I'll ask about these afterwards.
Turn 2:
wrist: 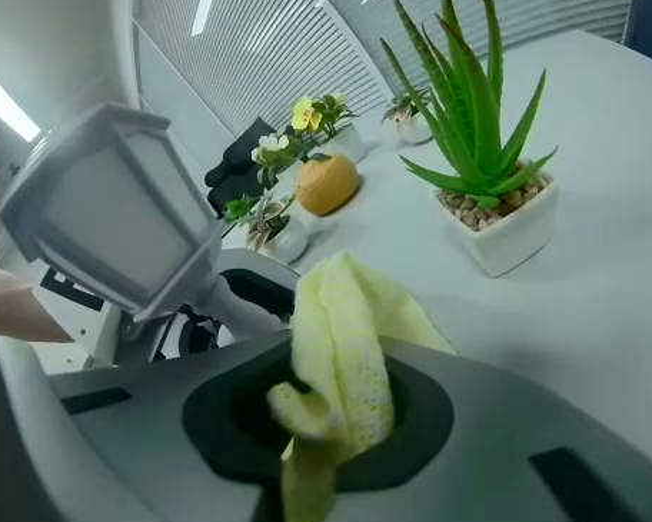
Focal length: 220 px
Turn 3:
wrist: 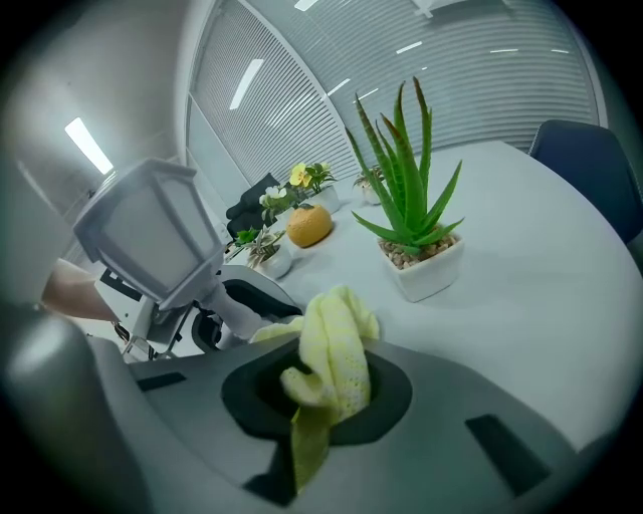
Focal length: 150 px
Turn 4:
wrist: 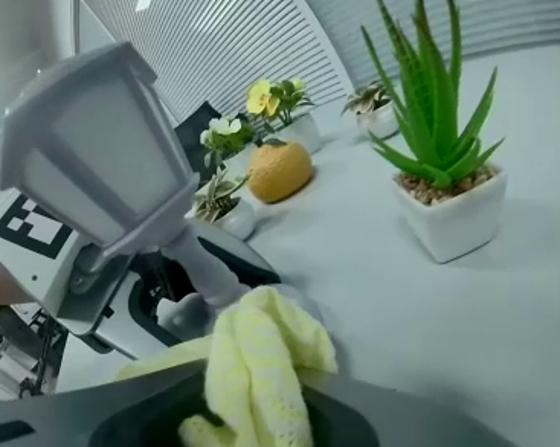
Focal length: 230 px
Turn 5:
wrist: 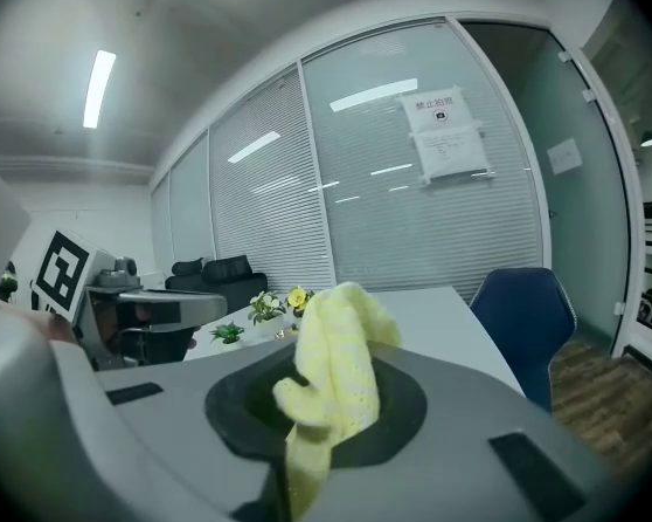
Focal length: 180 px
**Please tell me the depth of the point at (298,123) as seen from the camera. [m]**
roughly 0.940 meters

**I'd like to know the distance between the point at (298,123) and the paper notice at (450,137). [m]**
roughly 0.893 meters

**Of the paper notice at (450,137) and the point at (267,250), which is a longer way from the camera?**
the point at (267,250)

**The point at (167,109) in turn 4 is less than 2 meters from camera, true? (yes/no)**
yes

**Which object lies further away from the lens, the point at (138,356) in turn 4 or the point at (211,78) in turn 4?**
the point at (211,78) in turn 4

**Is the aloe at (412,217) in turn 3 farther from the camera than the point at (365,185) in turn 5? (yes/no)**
no

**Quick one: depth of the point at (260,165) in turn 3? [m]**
roughly 1.082 meters

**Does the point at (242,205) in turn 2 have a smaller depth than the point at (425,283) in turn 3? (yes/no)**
no

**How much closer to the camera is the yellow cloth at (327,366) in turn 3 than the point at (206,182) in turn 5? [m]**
1.350 meters

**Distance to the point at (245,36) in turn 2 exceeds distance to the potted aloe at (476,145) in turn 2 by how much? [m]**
roughly 0.529 meters

